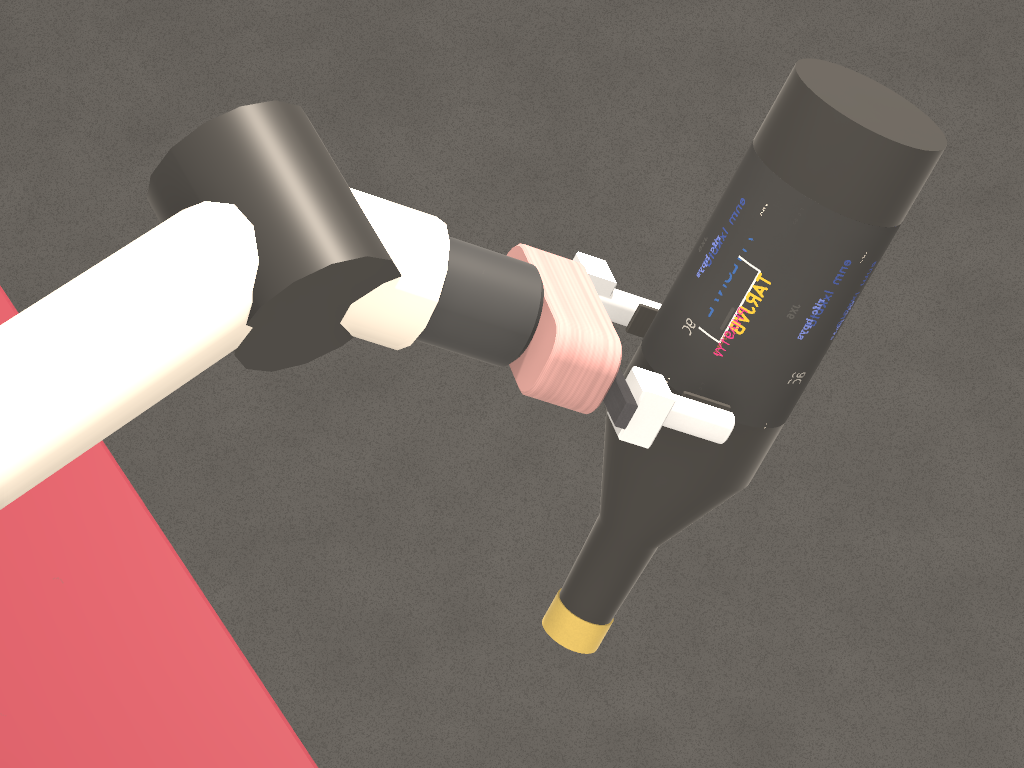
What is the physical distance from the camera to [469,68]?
2778 mm

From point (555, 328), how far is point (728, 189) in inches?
4.20

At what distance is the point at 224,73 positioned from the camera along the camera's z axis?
2.77 m

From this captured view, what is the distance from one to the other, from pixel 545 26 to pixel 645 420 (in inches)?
59.30

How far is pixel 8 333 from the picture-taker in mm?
1212

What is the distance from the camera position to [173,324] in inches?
48.81

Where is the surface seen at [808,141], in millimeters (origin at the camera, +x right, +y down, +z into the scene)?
(129, -105, 1324)

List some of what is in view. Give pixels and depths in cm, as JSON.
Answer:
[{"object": "bottle", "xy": [753, 316], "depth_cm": 135.1}]

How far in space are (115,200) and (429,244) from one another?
143.8 cm

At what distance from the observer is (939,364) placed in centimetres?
265.1

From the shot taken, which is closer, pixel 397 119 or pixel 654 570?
pixel 654 570

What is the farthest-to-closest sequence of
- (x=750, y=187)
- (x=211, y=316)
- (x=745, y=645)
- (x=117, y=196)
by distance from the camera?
(x=117, y=196)
(x=745, y=645)
(x=750, y=187)
(x=211, y=316)

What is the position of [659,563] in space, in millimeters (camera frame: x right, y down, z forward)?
(124, 151, 2568)

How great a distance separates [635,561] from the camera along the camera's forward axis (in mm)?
1431

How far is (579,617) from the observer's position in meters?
1.45

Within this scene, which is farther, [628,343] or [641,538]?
[628,343]

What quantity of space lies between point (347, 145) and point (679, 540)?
481 mm

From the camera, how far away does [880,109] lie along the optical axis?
1346 mm
